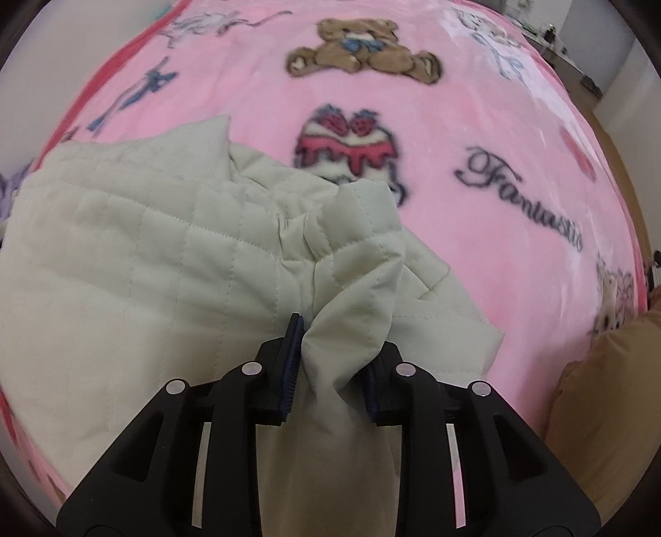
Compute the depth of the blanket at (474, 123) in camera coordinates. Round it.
Around 19 centimetres.
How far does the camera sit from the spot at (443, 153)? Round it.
Around 18 centimetres.
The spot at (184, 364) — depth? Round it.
Around 11 centimetres.
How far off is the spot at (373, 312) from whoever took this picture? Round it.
Around 9 centimetres.
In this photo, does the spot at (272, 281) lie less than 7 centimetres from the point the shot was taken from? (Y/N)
N.
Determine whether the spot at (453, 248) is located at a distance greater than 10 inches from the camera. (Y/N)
N.
